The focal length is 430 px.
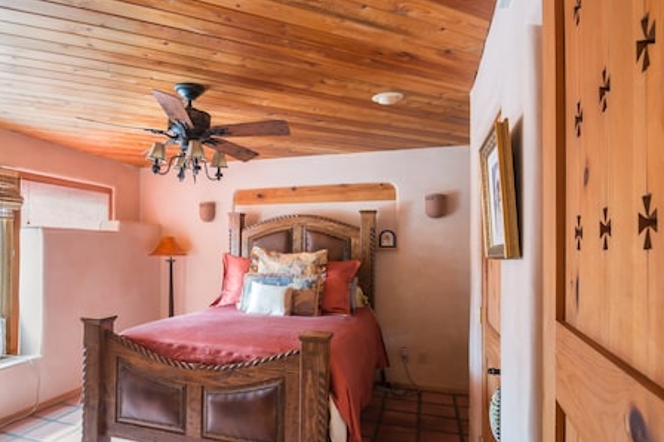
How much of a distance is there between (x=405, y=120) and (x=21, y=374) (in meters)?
3.41

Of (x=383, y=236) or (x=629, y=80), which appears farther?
(x=383, y=236)

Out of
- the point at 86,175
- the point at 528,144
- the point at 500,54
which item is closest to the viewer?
the point at 528,144

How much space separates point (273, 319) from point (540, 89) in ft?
7.59

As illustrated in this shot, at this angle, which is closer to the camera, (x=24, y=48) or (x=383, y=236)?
(x=24, y=48)

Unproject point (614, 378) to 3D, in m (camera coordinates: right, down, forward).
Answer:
(0.32, 0.19, 0.53)

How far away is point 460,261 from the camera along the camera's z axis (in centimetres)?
397

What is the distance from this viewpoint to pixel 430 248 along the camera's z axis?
403cm

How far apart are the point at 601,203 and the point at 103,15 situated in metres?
1.84

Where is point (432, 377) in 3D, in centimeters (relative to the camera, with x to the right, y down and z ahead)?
(88, 142, 390)

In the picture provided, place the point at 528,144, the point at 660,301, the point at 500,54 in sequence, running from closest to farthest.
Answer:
the point at 660,301
the point at 528,144
the point at 500,54

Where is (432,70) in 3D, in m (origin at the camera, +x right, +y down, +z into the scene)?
(0.50, -0.77, 2.37)

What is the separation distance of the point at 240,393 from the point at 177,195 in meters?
3.00

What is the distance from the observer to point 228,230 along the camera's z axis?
4420 mm

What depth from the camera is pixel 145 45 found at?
1.94 metres

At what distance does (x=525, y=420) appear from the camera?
1.12 meters

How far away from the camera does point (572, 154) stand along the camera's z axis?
75cm

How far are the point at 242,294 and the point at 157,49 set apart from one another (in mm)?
2041

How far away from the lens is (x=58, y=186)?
11.9 ft

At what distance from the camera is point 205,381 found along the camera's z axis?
215 centimetres

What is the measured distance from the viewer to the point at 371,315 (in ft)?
11.8

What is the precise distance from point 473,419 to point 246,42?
90.4 inches

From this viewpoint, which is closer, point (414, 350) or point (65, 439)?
point (65, 439)
